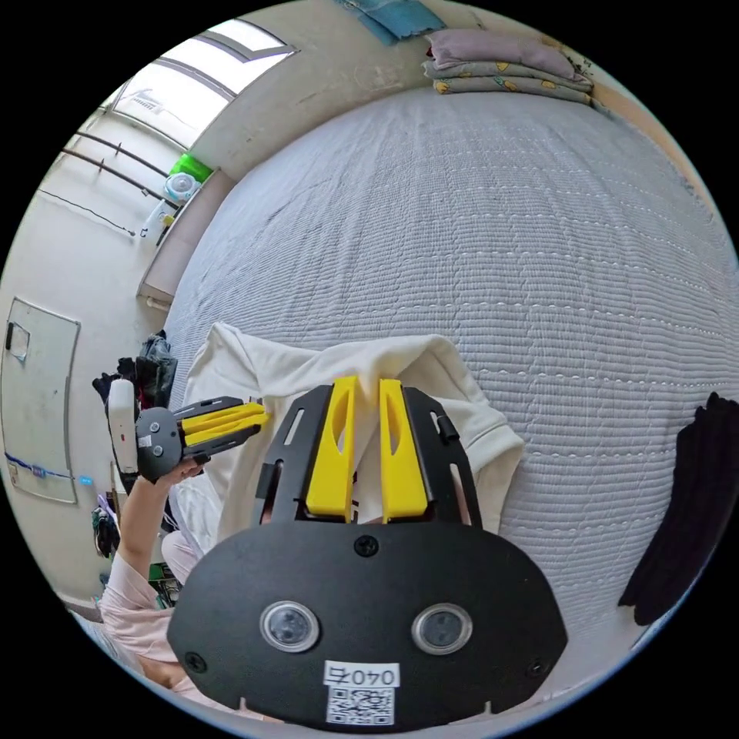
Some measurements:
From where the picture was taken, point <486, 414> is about 0.148 metres away.
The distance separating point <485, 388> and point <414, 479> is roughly 0.132 metres.
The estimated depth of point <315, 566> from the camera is 0.039 metres.
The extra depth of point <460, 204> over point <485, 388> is 0.044 metres.
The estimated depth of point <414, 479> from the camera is 0.066 metres.
